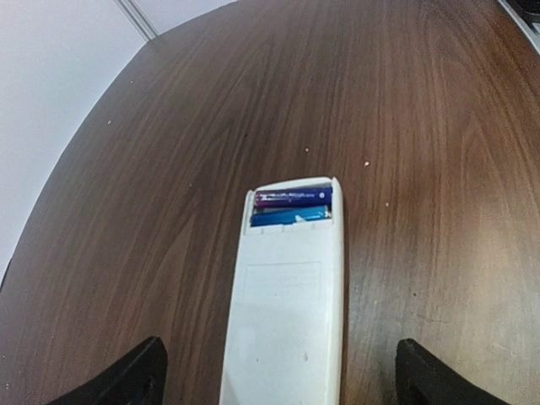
<question>Reading the picture upward from its lower edge, which comes last, the batteries or the remote control?
A. the batteries
B. the remote control</question>
<answer>A</answer>
<question>After turning the picture upside down, would the remote control end up nearer the bottom edge than the batteries?
A. no
B. yes</question>
<answer>A</answer>
